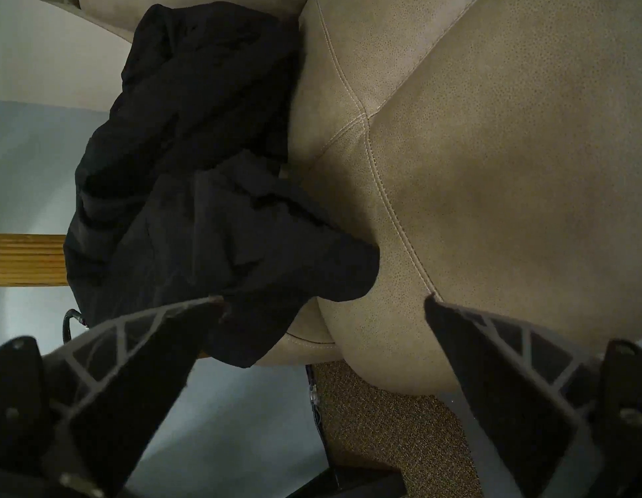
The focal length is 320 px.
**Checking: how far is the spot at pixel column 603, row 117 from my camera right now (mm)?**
I'd say 140mm.

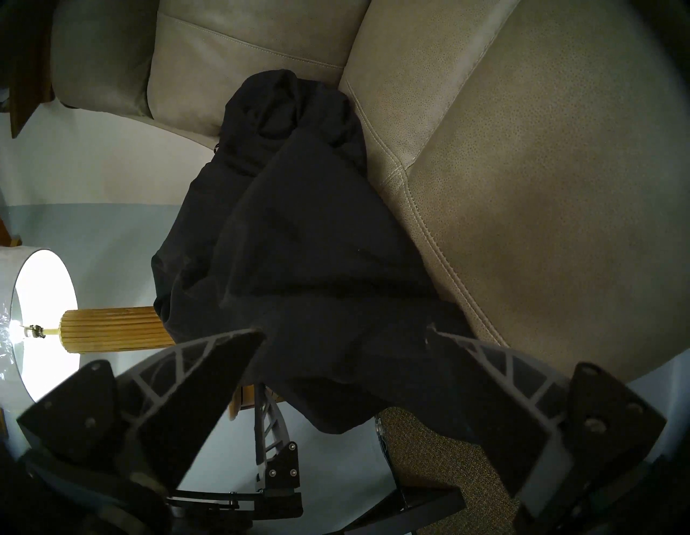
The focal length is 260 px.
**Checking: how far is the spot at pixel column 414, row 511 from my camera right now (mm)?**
I'd say 685mm.

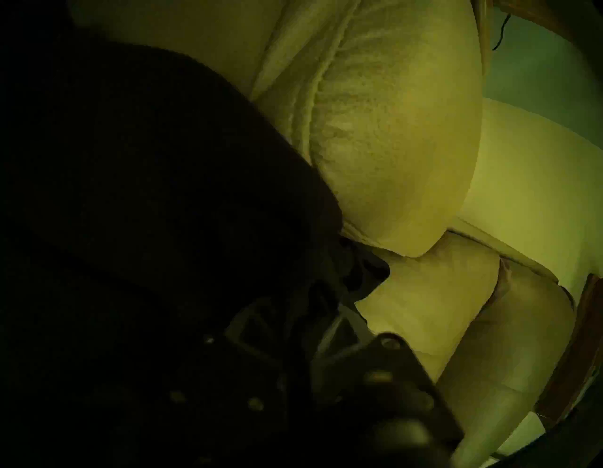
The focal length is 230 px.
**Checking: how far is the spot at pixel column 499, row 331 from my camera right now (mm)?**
I'd say 401mm.

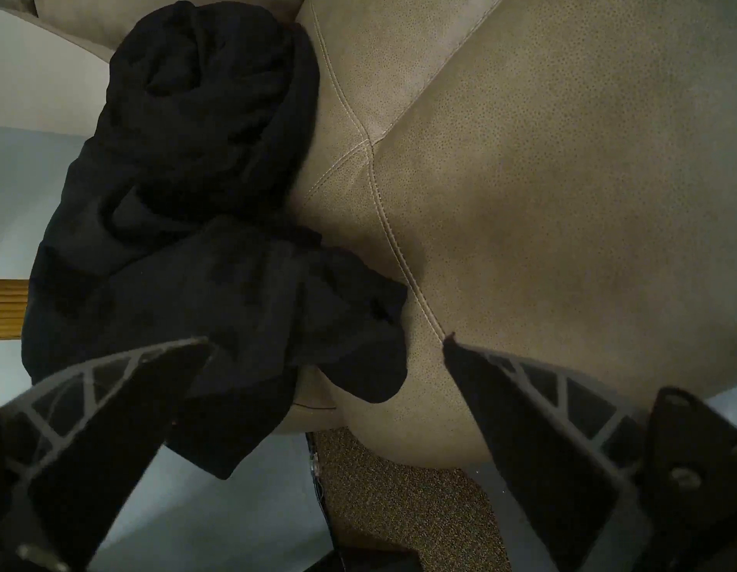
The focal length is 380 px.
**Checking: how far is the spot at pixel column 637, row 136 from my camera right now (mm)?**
I'd say 159mm.

